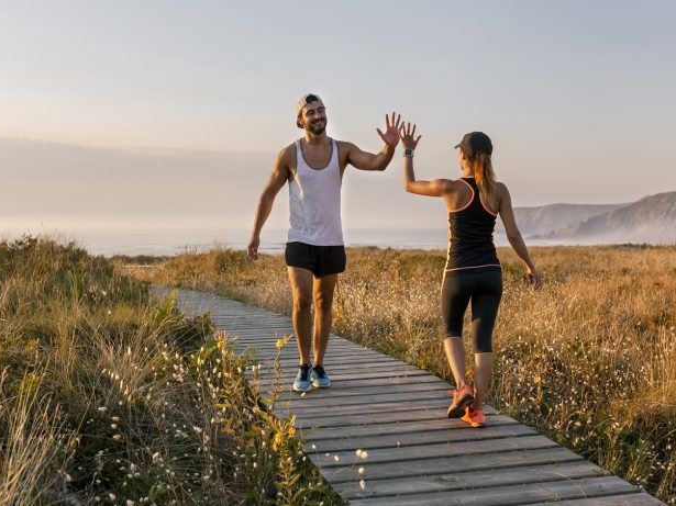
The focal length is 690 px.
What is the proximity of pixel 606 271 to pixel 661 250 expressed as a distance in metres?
15.8

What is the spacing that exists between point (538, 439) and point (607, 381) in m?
2.62

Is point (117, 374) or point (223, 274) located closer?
point (117, 374)

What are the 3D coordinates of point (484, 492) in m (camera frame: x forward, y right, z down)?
(3.92, 0.82, 1.35)

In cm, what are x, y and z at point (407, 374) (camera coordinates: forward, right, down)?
(660, 66, 116)

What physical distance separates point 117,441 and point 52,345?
8.70ft

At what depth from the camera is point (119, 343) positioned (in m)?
7.38

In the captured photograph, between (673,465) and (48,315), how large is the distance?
660 cm

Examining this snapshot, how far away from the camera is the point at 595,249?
129 ft

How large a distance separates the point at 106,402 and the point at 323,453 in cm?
185

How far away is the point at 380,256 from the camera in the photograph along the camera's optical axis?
24.8 metres

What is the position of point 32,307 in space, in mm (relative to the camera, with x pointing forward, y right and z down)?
(9000, -3999, 719)

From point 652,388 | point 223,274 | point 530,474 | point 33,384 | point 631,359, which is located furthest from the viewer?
point 223,274

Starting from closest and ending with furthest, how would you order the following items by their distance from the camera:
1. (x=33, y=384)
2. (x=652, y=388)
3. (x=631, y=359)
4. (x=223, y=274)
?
(x=33, y=384), (x=652, y=388), (x=631, y=359), (x=223, y=274)

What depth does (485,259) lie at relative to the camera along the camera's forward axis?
16.4 ft

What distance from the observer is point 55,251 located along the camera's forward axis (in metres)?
14.3

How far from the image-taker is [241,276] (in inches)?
738

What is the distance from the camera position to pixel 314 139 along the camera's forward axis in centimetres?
549

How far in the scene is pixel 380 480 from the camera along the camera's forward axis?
13.3 feet

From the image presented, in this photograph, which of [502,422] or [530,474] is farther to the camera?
[502,422]

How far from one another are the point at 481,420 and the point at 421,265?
13.9m

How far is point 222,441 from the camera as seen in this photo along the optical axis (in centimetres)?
499

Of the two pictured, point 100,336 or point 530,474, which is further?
point 100,336
